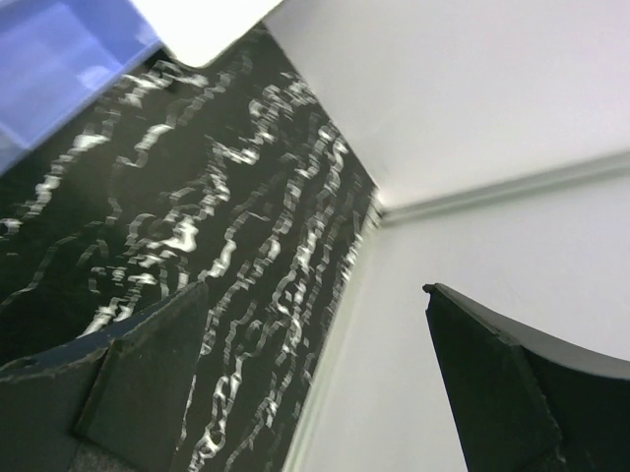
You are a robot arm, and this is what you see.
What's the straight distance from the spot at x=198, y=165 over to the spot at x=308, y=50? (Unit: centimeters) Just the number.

28.1

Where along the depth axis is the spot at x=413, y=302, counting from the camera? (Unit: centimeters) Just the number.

61.8

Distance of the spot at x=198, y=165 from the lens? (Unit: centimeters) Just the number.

44.0

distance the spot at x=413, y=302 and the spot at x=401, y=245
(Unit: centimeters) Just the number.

13.7

